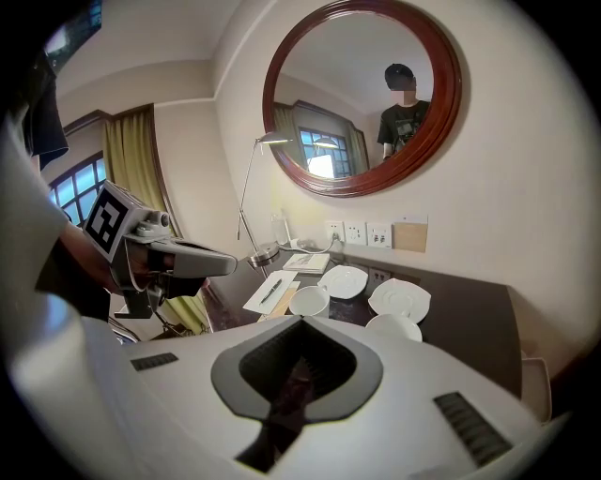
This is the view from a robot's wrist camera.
Query: I'm checking: the surface at (x=389, y=242) further than 29 cm from the camera? (yes/no)
Result: yes
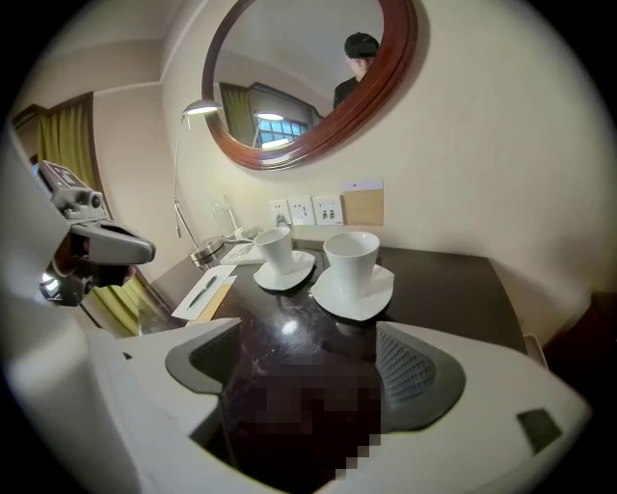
Query: I'm checking: the surface at (x=365, y=266) further than 30 cm from the camera? (yes/no)
Result: no
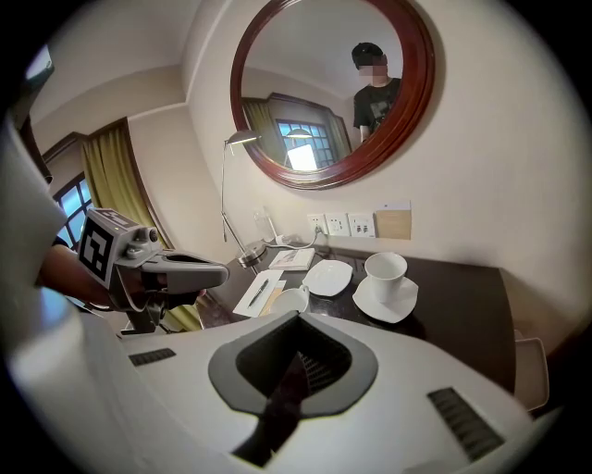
Query: I'm checking: the surface at (x=366, y=291) further than 20 cm from the camera? (yes/no)
Result: yes
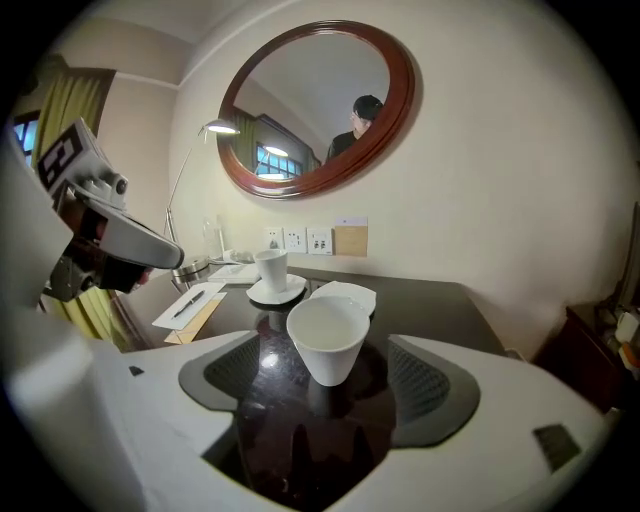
Query: I'm checking: the surface at (x=328, y=229) further than 90 cm from the camera? (yes/no)
Result: no
